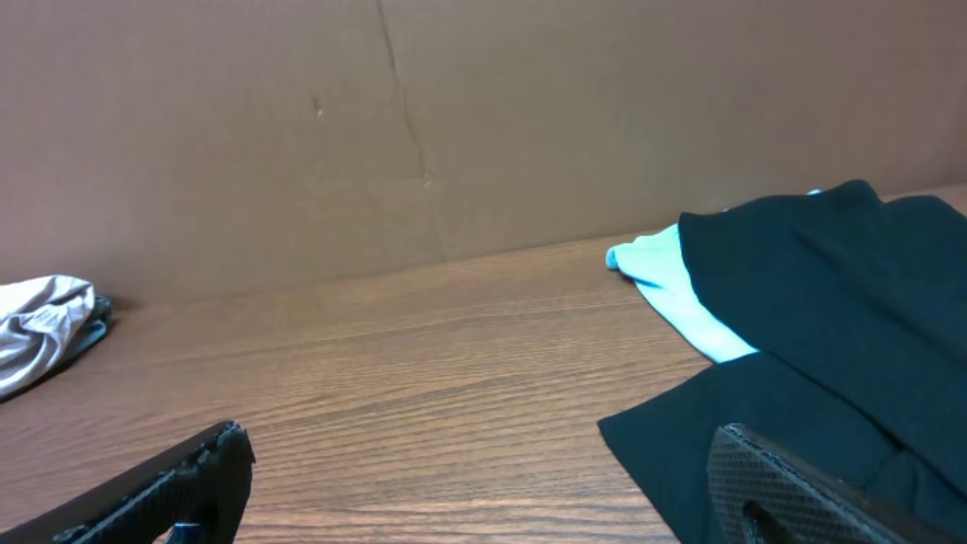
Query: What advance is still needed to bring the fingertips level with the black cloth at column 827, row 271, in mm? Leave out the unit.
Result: 292
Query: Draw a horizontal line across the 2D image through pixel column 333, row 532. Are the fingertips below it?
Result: no
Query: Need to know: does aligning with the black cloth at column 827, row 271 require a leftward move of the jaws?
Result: no
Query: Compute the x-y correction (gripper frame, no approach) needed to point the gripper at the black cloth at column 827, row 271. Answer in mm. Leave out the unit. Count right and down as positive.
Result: (283, 95)
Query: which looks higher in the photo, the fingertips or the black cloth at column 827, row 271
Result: the black cloth at column 827, row 271
